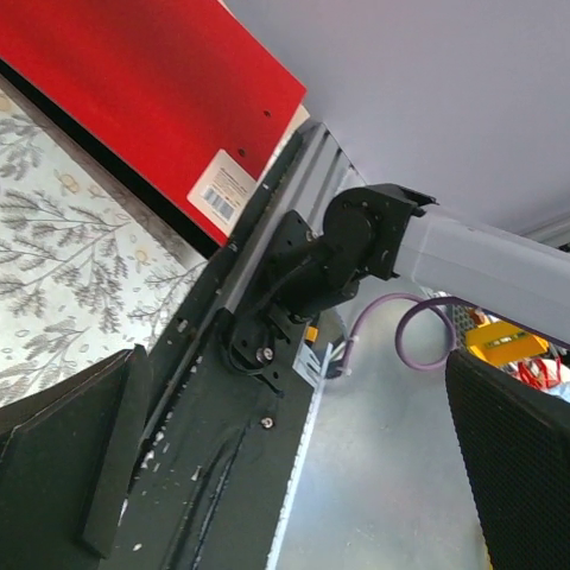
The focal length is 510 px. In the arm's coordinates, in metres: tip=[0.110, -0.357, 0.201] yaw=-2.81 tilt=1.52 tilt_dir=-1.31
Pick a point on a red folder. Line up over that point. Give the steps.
Red folder: at (153, 68)
Where the gripper would land: (2, 471)
Error right in the image: about 0.000 m
Error up in the image: about 0.313 m
Image right, in the arm's axes = (cos(yaw), sin(yaw)) = (cos(-2.81), sin(-2.81)) = (-0.946, -0.326)
Image up, in the arm's axes = (-sin(yaw), cos(yaw)) = (0.326, -0.946)
Move = error right * image right + error up * image up = 0.000 * (-0.946, -0.326) + 0.313 * (0.326, -0.946) = (0.102, -0.296) m
New position = tip + move = (0.110, -0.357) + (0.102, -0.296) = (0.212, -0.653) m
Length of the move = sqrt(0.102^2 + (-0.296)^2) = 0.313 m
Lined up to begin with (within 0.02 m)? 0.313 >= 0.02, so no
